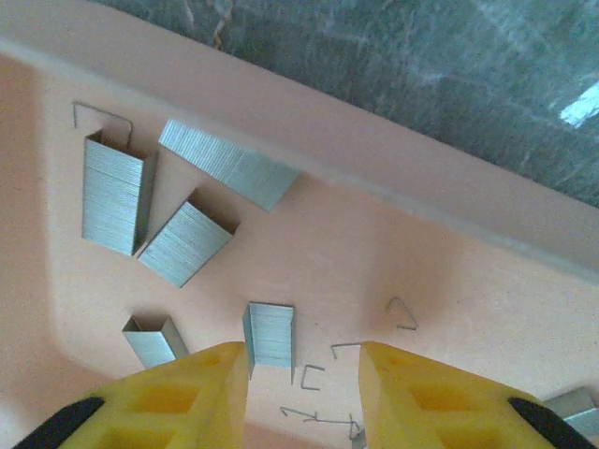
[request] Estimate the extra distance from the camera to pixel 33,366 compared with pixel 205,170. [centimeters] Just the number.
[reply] 4.3
